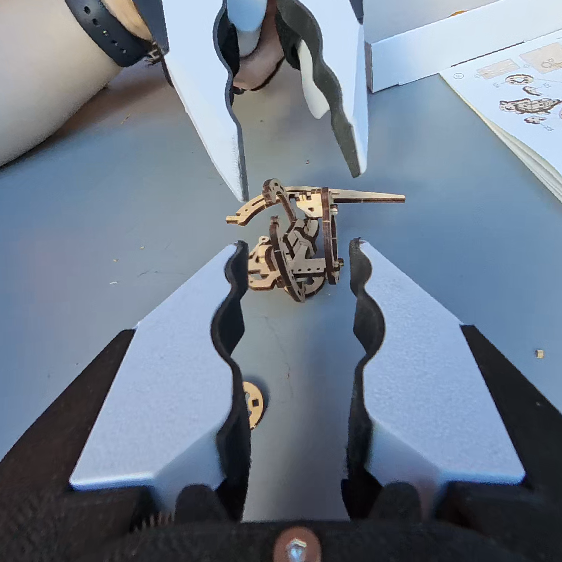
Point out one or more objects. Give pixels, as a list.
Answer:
- disc [253, 403]
- white box [471, 10]

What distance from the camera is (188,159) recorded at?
0.275m

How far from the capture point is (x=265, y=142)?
266mm

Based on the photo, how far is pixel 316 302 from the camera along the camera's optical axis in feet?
0.622

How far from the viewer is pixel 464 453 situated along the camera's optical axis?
0.064 m

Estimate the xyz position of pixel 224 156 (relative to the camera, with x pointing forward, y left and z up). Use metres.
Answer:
(0.163, 0.022, 0.051)

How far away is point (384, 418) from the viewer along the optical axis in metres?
0.071

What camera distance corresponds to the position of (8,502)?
0.063 meters

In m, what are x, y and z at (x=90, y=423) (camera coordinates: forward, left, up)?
(0.074, 0.034, -0.026)

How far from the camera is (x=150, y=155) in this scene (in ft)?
0.942

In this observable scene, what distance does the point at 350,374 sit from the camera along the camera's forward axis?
0.545 ft
